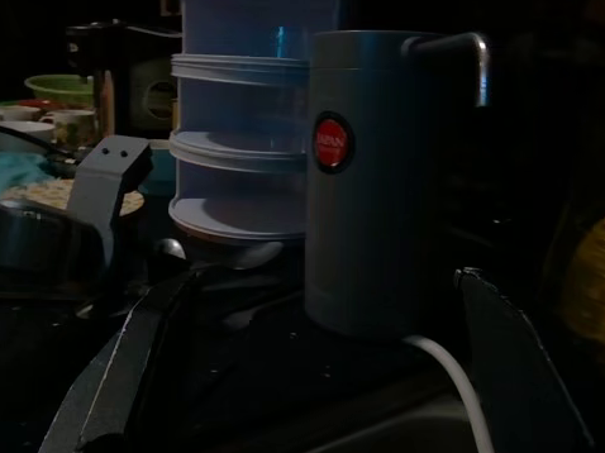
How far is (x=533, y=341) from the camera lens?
0.08 meters

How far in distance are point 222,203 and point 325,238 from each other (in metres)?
0.20

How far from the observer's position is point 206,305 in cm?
45.2

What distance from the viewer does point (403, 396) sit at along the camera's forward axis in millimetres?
393

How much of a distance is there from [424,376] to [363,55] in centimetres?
24.8

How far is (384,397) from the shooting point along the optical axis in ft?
1.26

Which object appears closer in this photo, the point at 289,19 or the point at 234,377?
the point at 234,377

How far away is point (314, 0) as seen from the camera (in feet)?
1.70

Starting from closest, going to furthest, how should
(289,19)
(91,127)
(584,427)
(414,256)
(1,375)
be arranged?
1. (584,427)
2. (1,375)
3. (414,256)
4. (289,19)
5. (91,127)

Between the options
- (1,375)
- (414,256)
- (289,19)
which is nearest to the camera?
(1,375)

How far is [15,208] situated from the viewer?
325 millimetres

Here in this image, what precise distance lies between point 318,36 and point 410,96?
0.295 feet

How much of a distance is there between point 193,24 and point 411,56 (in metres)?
0.29

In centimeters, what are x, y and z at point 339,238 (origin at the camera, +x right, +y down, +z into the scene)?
(2.9, 0.9, 40.3)

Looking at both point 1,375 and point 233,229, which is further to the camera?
point 233,229

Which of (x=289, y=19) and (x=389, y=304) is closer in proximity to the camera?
(x=389, y=304)

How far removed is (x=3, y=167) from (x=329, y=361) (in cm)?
58.6

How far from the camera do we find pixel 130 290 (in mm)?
436

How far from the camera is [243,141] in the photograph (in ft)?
1.85

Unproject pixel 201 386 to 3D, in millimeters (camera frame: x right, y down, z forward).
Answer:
(-69, 109, 353)

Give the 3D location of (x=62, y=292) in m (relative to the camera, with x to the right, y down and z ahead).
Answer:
(-0.179, 0.049, 0.379)

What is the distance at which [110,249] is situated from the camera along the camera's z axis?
1.288 feet

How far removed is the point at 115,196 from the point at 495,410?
36.1 cm
